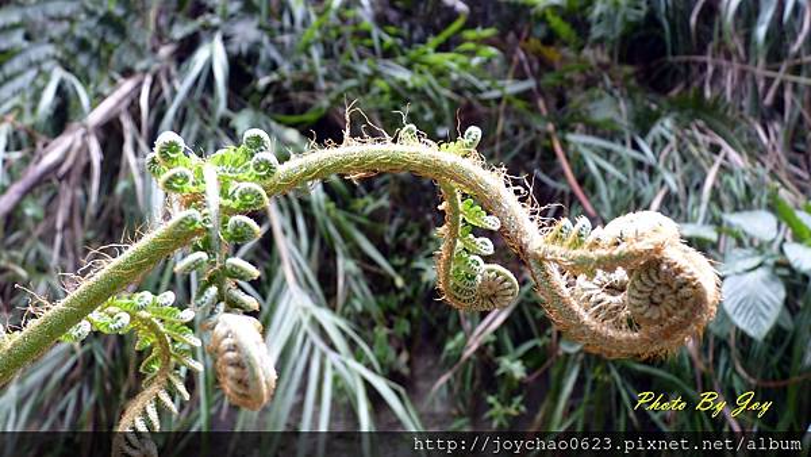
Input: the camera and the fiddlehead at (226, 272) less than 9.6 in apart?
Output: No
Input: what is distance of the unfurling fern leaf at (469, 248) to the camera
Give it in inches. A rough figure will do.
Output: Approx. 21 in
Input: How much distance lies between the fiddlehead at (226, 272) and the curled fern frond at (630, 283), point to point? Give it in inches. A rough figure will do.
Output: Approx. 6 in
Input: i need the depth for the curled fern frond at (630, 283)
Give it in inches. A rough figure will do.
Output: Approx. 19 in
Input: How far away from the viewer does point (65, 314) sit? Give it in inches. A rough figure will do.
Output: Approx. 18 in
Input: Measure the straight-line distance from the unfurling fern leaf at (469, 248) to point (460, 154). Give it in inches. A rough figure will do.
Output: Approx. 2 in
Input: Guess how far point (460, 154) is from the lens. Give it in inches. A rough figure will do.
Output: Approx. 20 in
